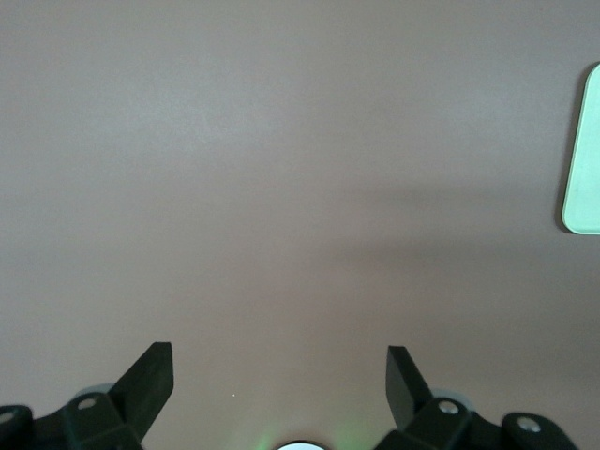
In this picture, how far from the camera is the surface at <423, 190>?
0.587 m
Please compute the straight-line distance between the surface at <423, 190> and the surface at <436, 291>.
0.175 m
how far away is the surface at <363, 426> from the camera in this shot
0.677 m
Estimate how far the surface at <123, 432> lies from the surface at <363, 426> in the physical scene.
0.685 m
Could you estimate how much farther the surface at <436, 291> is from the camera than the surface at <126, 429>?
0.529 m
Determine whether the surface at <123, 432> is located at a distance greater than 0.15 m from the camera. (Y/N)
N
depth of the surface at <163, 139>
0.580 m
